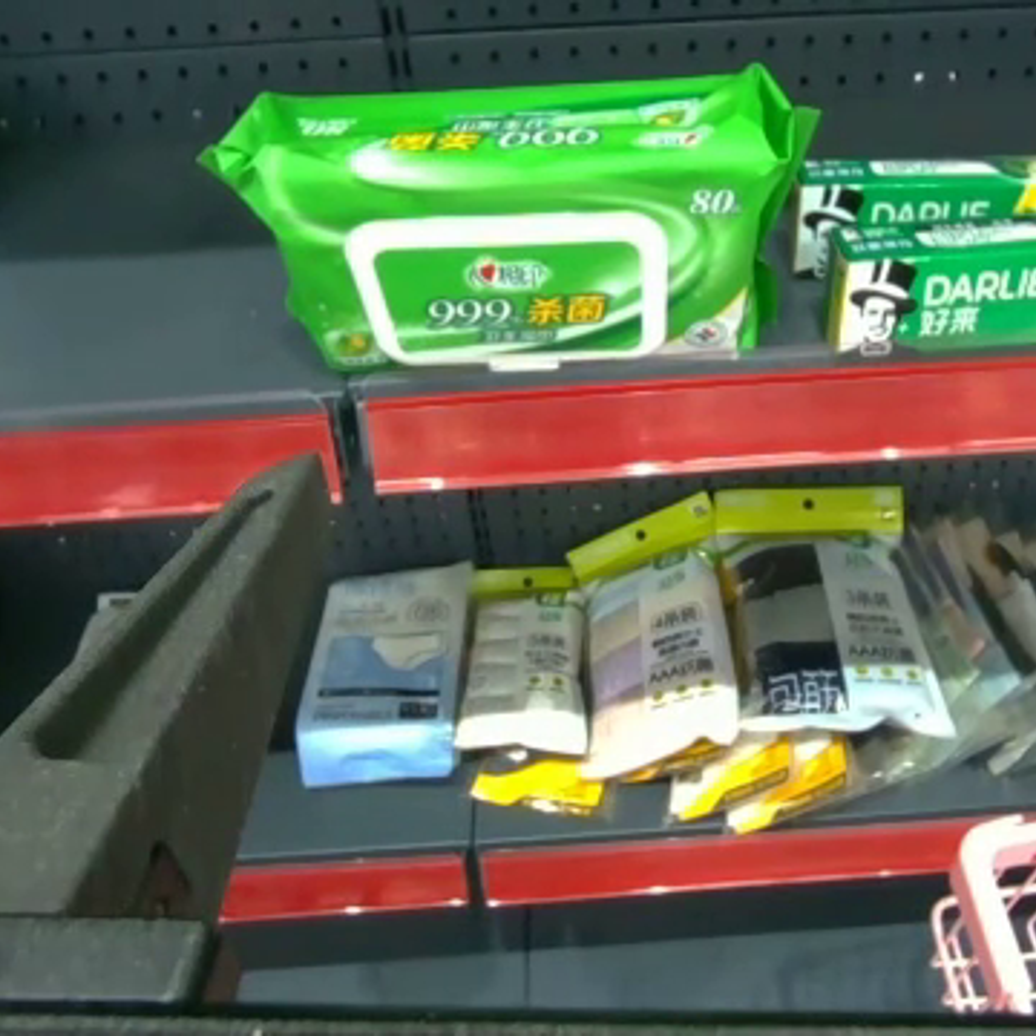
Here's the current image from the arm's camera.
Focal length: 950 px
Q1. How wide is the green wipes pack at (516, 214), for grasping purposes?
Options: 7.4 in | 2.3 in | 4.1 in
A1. 4.1 in

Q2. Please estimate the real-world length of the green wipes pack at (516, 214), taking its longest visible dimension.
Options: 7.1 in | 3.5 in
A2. 7.1 in

